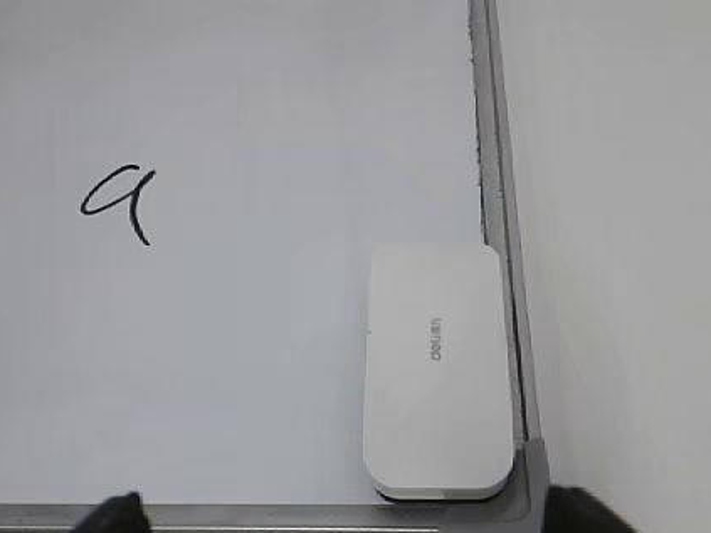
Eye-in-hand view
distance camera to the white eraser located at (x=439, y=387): 34.2 cm
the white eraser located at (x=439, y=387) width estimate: 5.9 cm
